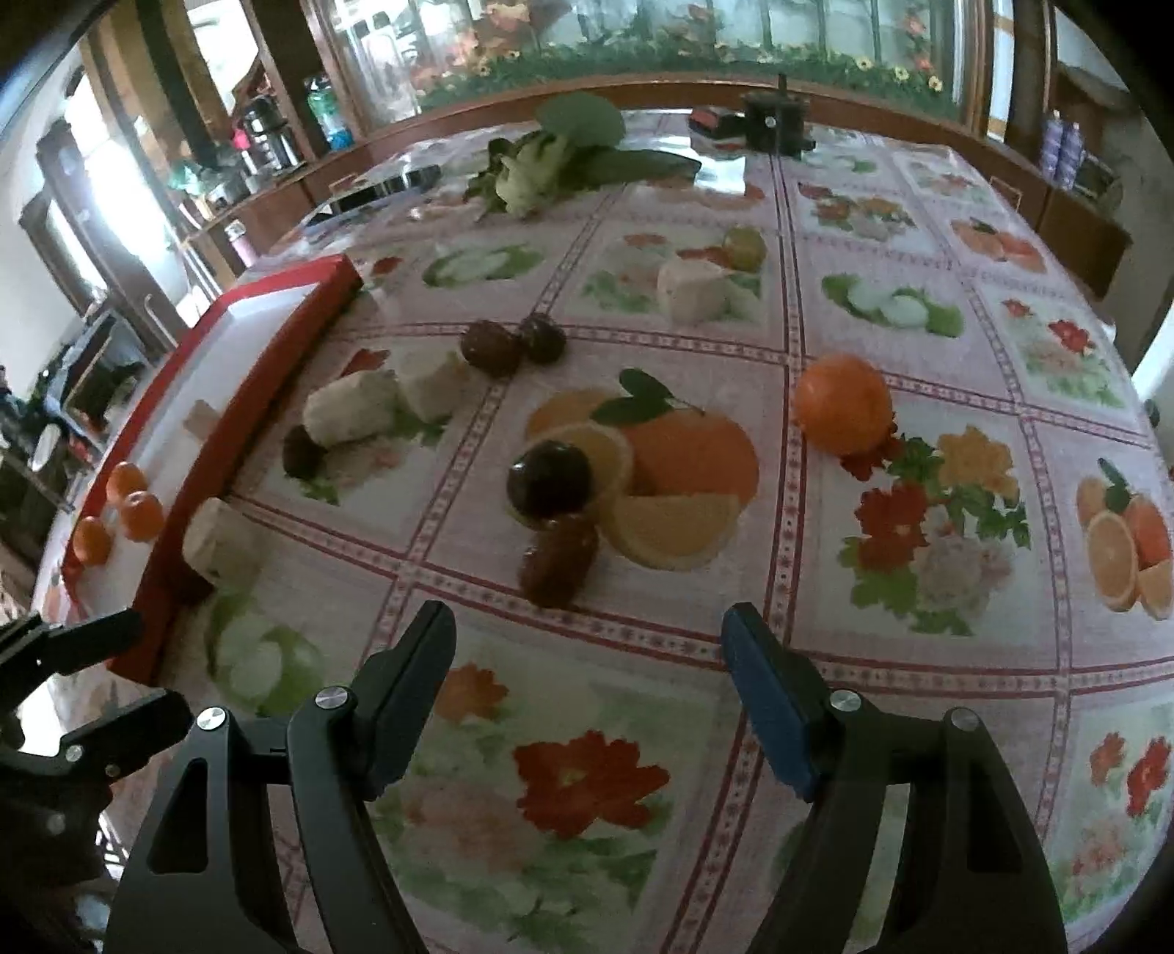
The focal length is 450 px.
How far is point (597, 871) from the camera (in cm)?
9.0
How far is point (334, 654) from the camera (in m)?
0.134
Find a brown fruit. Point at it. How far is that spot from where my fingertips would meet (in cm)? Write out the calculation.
Where the fingertips would meet: pixel (588, 614), depth ≈ 12.9 cm
Brown fruit: pixel (559, 561), depth ≈ 12.3 cm
Ahead = object depth − fingertip depth = 12.3 − 12.9 = -0.6 cm
Right of the fingertips ≈ -0.8 cm
Down from the fingertips ≈ -1.7 cm
Total distance = √(ahead² + right² + down²) = √((-0.6)² + (-0.8)² + (-1.7)²) = 2.0 cm
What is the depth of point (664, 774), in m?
0.103
